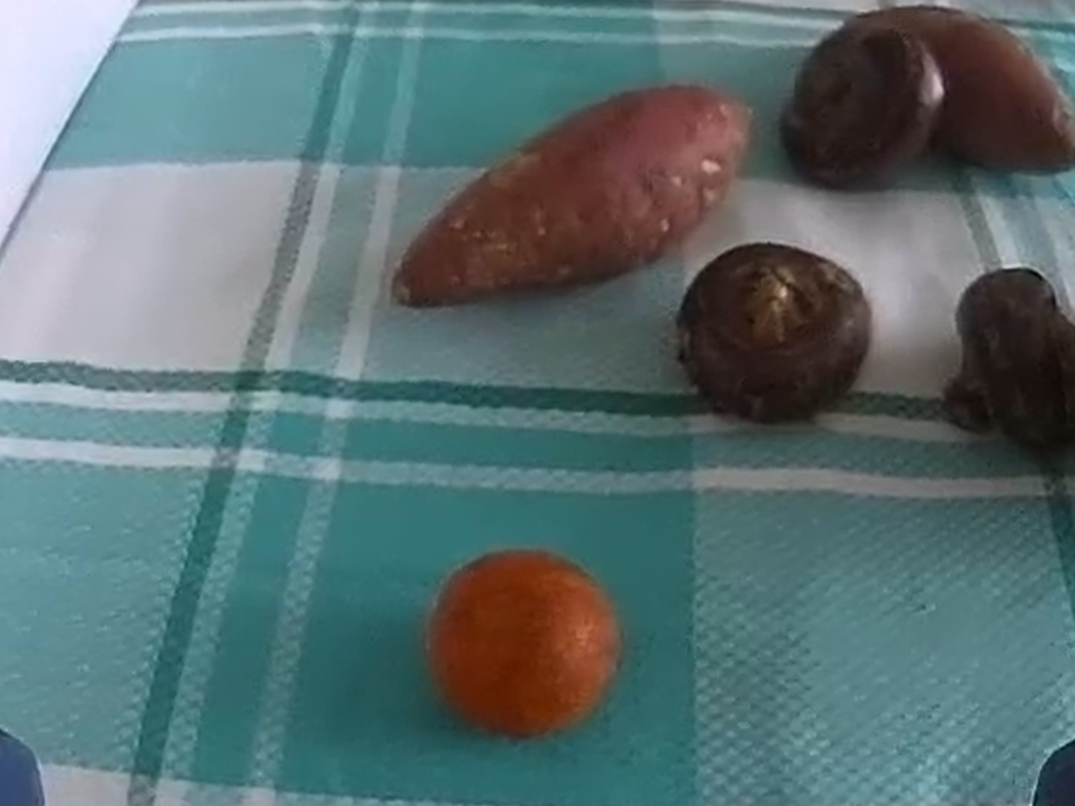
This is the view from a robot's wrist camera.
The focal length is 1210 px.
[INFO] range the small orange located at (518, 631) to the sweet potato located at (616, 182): 11.5cm
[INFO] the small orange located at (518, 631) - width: 3.2cm
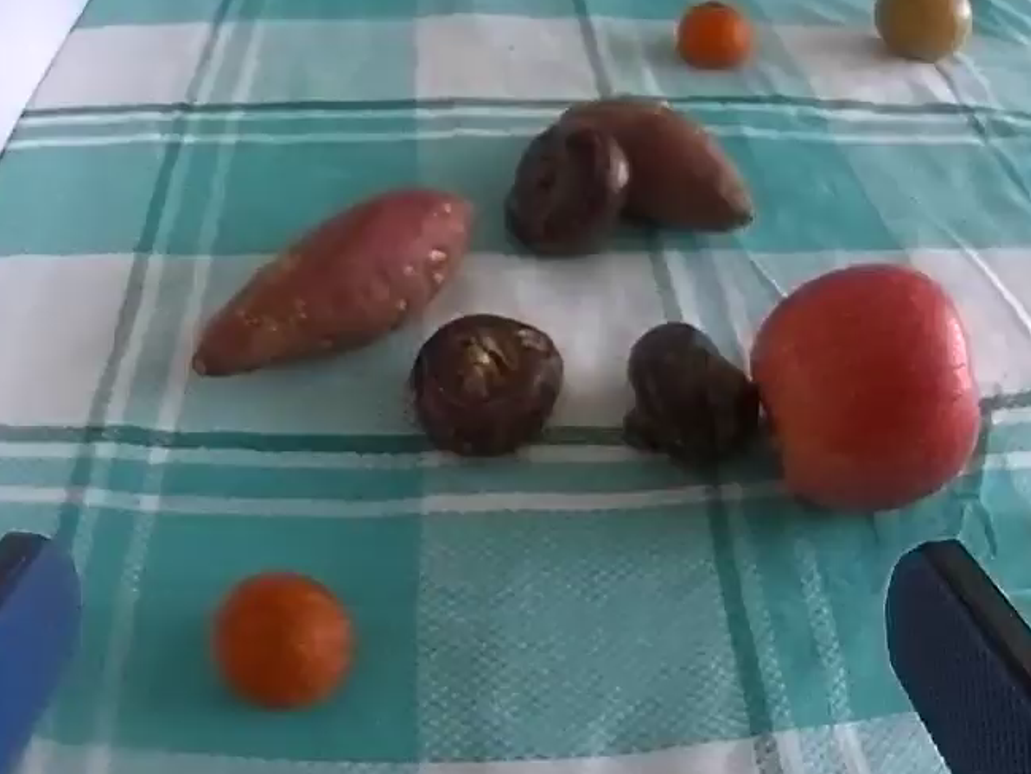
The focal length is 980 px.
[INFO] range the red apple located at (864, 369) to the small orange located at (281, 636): 15.2cm
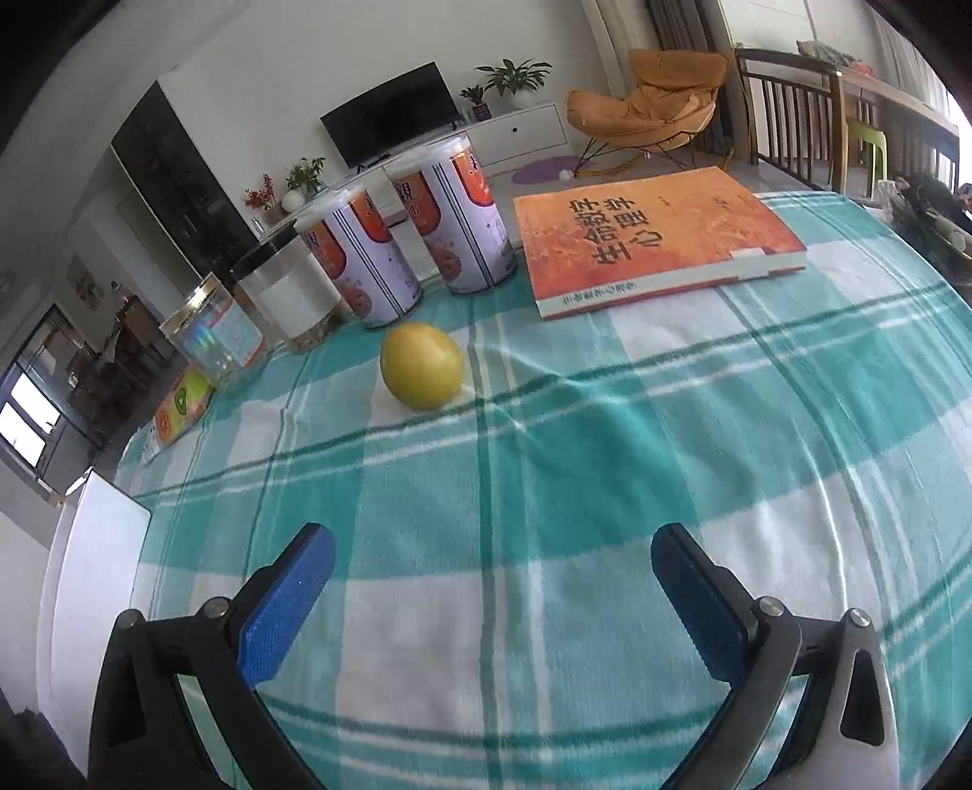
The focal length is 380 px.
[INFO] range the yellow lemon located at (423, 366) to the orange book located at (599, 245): 14.7cm
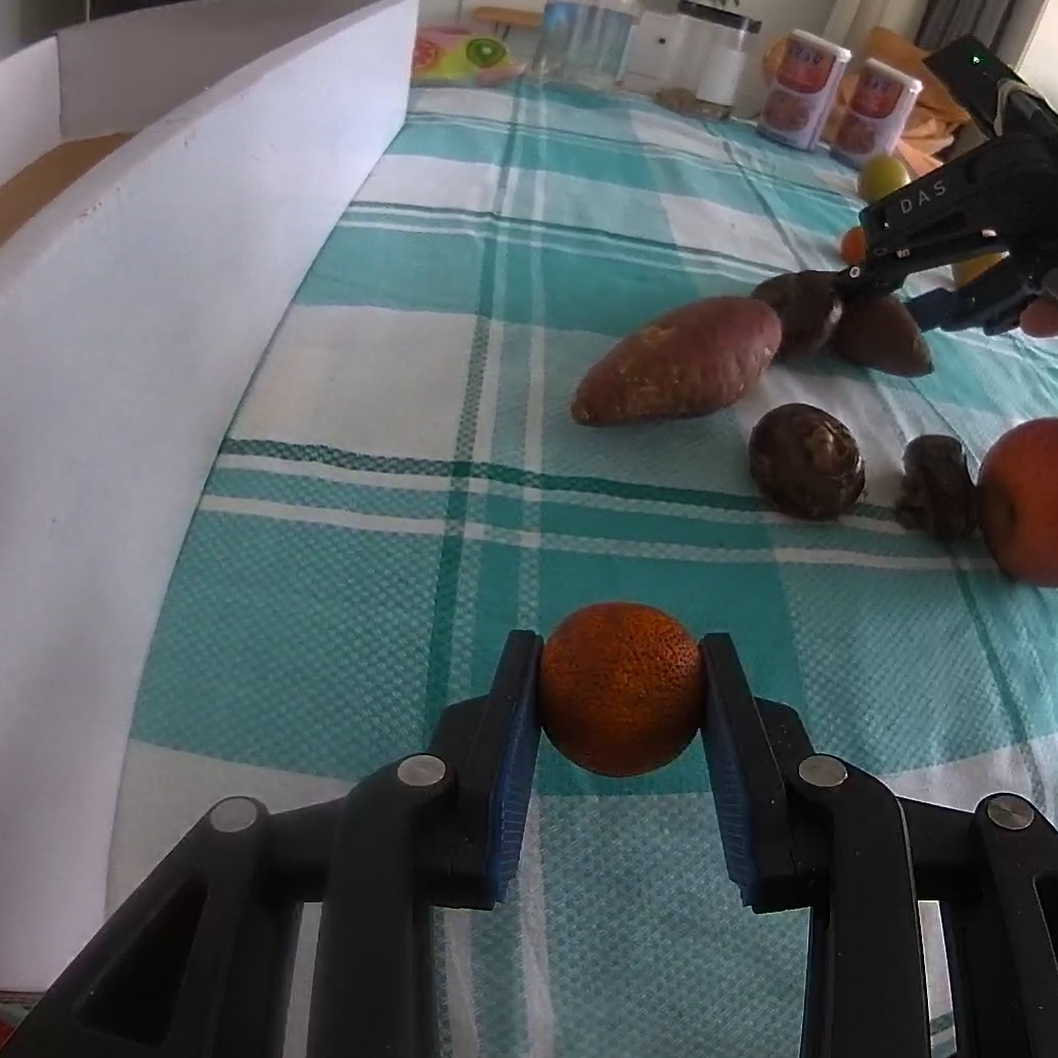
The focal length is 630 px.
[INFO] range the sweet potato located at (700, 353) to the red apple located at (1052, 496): 13.9cm
